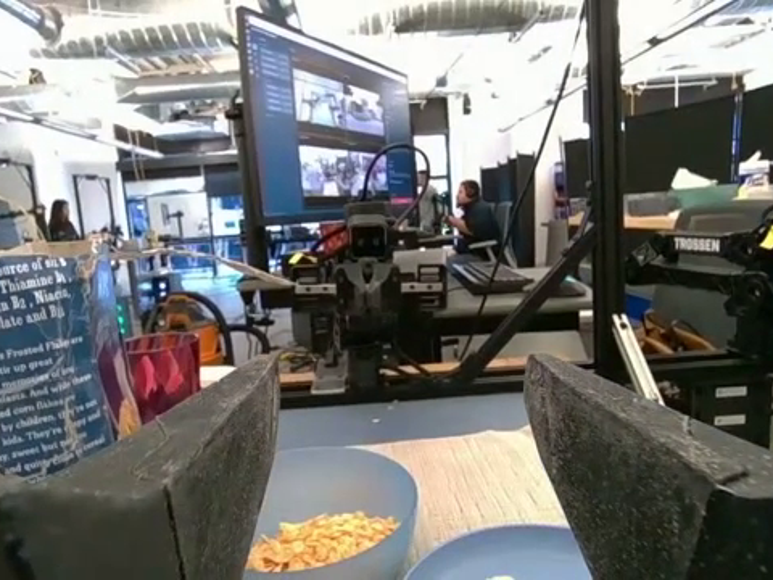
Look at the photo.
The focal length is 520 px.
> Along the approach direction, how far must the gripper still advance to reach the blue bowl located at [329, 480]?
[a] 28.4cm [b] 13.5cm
a
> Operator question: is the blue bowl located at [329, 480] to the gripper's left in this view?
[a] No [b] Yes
b
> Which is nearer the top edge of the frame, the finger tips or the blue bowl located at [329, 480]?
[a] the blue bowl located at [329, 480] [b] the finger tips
b
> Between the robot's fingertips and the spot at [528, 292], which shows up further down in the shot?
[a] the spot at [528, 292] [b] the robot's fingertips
b
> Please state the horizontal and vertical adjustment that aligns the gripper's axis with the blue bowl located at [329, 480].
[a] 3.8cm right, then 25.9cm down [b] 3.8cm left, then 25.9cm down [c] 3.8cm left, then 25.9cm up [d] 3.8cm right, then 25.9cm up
b
